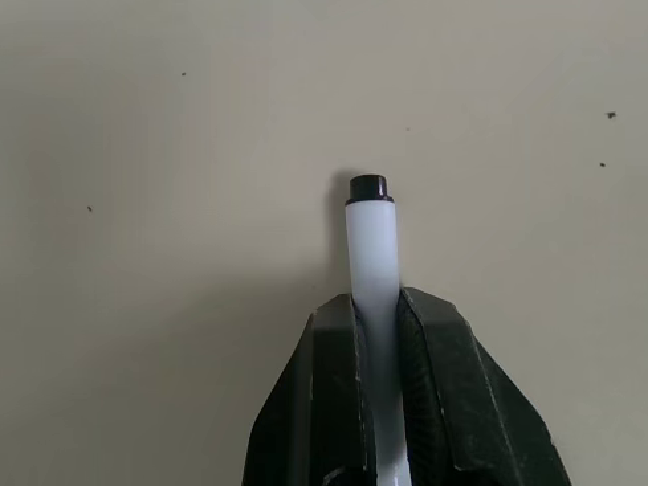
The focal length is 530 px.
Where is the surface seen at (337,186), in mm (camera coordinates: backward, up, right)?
(-105, 11, 3)

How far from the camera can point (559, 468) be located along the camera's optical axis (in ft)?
0.197

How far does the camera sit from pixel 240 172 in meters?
0.107

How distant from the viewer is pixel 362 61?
4.32 inches

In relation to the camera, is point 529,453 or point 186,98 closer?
point 529,453

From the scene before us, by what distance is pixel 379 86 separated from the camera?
0.356 ft

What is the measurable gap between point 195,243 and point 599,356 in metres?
0.082

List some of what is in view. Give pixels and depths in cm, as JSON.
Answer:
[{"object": "white marker", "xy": [375, 256], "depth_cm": 9.8}]

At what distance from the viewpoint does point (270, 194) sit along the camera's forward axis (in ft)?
0.347

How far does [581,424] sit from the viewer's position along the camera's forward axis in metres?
0.097

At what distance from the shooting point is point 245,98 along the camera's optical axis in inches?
4.31

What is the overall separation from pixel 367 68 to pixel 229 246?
0.152ft

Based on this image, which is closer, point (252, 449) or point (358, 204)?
point (252, 449)

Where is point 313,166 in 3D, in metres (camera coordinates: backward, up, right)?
(-0.106, 0.015, -0.002)

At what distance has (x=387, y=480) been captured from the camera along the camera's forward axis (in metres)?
0.089

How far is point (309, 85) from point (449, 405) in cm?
7.2
